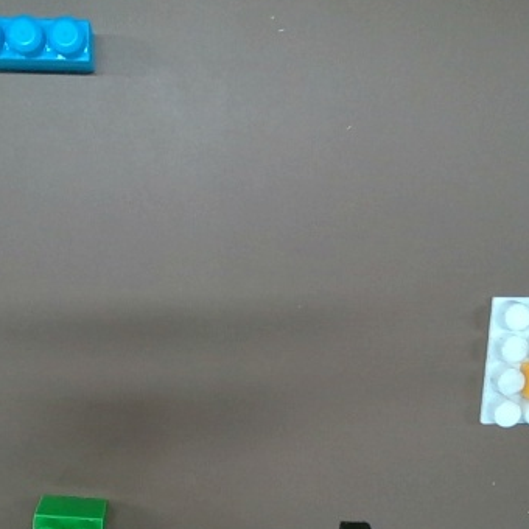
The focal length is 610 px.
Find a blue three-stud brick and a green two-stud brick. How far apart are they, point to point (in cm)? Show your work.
Blue three-stud brick: pixel (3, 44), depth ≈ 46.5 cm
Green two-stud brick: pixel (66, 521), depth ≈ 54.6 cm
Offset in the image plane ≈ 40.0 cm
Depth offset = 54.6 - 46.5 = 8.1 cm
Straight-line distance = √(offset in the image plane² + depth offset²) = √(40.0² + 8.1²) = 40.8 cm
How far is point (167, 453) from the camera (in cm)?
57.8
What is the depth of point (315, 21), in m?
0.51
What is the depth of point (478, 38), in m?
0.53
